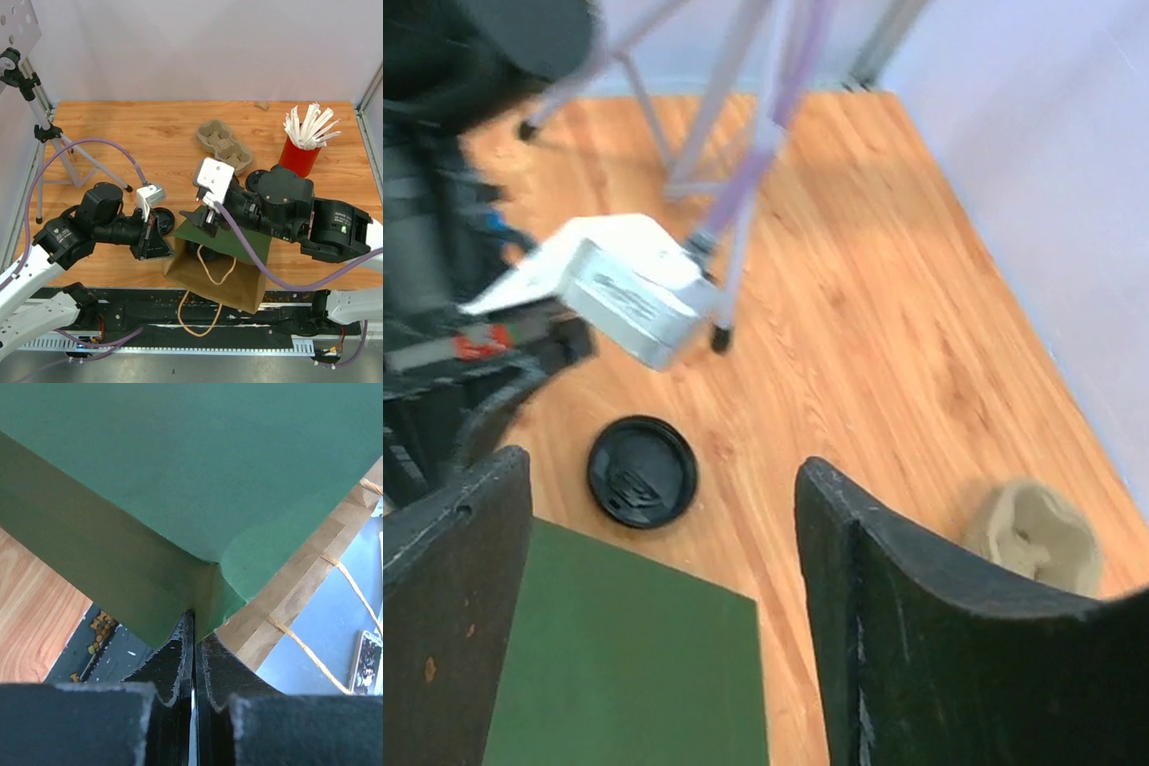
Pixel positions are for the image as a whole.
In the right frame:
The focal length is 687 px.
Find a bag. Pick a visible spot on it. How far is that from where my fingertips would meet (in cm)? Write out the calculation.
Where the fingertips would meet: pixel (661, 462), depth ~ 14.9 cm
Bag: pixel (1057, 534), depth ~ 59.5 cm
Forward = object depth - fingertip depth = 59.5 - 14.9 = 44.6 cm
Right of the fingertips ~ 32.8 cm
Down from the fingertips ~ 11.9 cm
Distance = sqrt(forward**2 + right**2 + down**2) = sqrt(44.6**2 + 32.8**2 + 11.9**2) = 56.6 cm
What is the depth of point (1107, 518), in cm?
69.5
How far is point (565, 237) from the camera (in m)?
0.21
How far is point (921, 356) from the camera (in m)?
0.72
